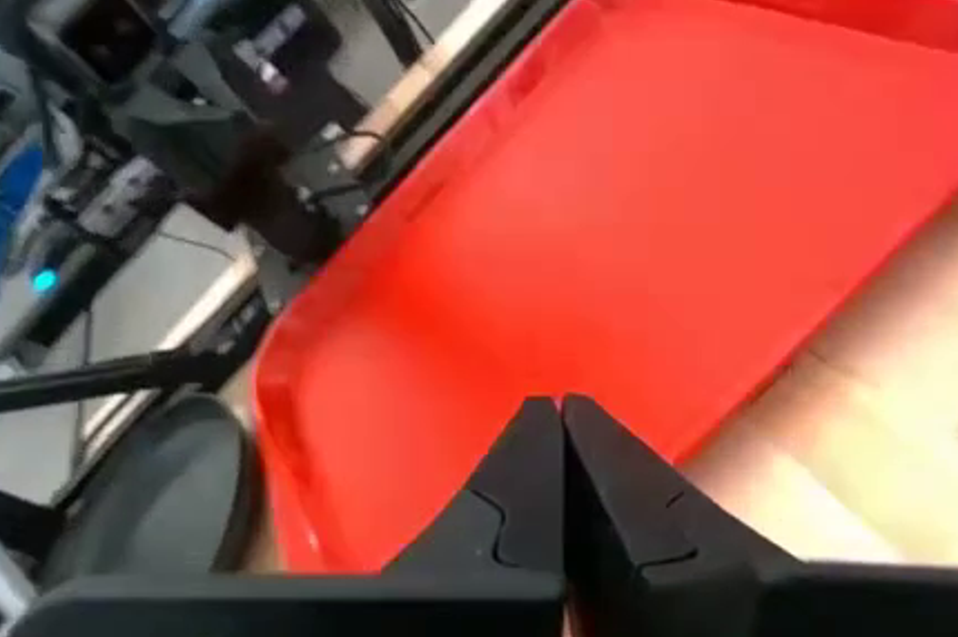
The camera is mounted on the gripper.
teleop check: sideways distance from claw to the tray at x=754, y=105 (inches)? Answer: 5.5 right
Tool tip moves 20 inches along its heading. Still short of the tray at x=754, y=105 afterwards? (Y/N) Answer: N.
